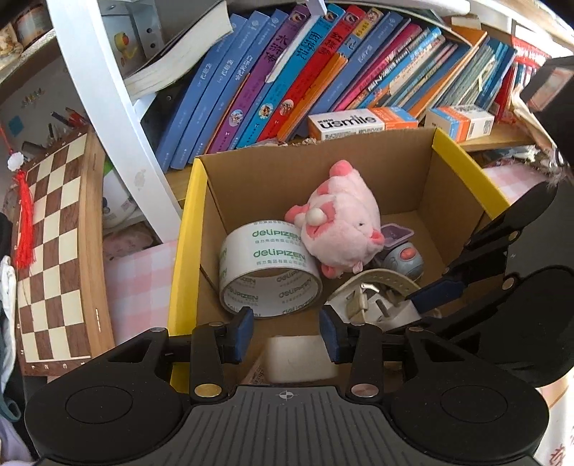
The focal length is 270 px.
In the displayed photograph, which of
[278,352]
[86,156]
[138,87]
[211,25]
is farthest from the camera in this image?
[86,156]

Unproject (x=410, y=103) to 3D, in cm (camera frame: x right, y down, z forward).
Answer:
(19.1, -22.5, 34.2)

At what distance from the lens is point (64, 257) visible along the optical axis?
199mm

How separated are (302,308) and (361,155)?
5.98 inches

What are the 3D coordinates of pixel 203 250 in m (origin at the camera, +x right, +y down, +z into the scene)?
(-0.062, 0.002, 0.190)

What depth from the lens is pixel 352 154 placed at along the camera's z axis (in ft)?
0.763

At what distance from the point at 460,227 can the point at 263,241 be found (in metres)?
0.186

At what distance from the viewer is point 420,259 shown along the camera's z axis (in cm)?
22.2

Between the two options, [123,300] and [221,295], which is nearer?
[221,295]

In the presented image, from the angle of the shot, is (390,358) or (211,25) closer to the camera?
(390,358)

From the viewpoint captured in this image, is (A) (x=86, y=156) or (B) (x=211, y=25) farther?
(A) (x=86, y=156)

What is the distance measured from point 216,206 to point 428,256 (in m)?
0.230

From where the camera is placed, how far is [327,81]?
29.3 centimetres

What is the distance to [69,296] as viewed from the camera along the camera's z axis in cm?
19.0

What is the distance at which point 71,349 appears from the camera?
178 mm

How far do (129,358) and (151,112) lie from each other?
1.062 ft

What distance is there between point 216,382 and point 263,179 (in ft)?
0.664

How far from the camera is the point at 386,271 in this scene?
20.4 centimetres

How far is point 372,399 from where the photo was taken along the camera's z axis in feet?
0.183

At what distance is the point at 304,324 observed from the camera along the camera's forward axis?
0.235m

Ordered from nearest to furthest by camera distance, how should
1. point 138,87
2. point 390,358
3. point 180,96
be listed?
point 390,358 < point 138,87 < point 180,96

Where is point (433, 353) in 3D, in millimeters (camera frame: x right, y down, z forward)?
(51, 37, 78)

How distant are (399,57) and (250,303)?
1.210ft
